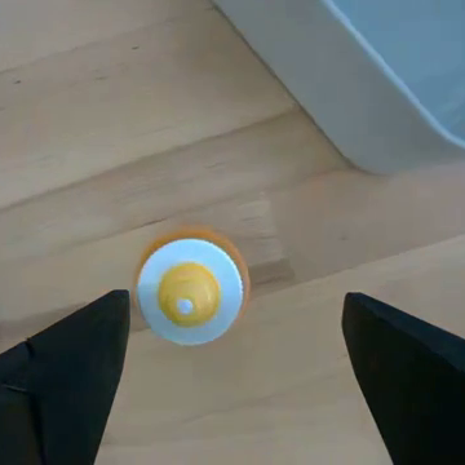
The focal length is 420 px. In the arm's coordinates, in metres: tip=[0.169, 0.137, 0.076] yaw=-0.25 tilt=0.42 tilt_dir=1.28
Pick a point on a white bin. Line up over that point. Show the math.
White bin: pixel (429, 82)
Where the gripper would land: (234, 309)
Error right in the picture ≈ 0.104 m
Error up in the picture ≈ 0.098 m
Picture right, in the arm's axes = (cos(yaw), sin(yaw)) = (cos(-0.25), sin(-0.25)) = (0.969, -0.247)
Picture up, in the arm's axes = (-sin(yaw), cos(yaw)) = (0.247, 0.969)
Move = error right × picture right + error up × picture up = 0.104 × (0.969, -0.247) + 0.098 × (0.247, 0.969) = (0.125, 0.069) m
Goal = tip + move = (0.169, 0.137) + (0.125, 0.069) = (0.294, 0.206) m
Distance to move = √(0.125² + 0.069²) = 0.143 m
Lined up to begin with (within 0.02 m)? 0.143 ≥ 0.02, so no
